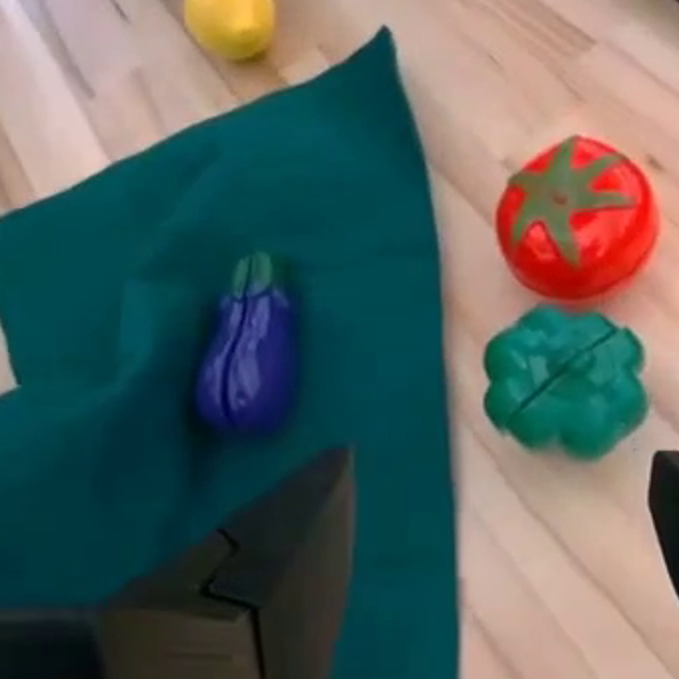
<question>Counting objects from the left edge of the photo, would the green pepper at (563, 359) be counted before the purple eggplant?</question>
<answer>No</answer>
<question>Someone directly in front of the camera, looking back at it, wants to face the teal cloth at (37, 501). Should they turn right or left?</question>
<answer>Right</answer>
<question>Sweeping your eyes across the image from right to left, which do you reach first, the green pepper at (563, 359) or the purple eggplant?</question>
<answer>The green pepper</answer>
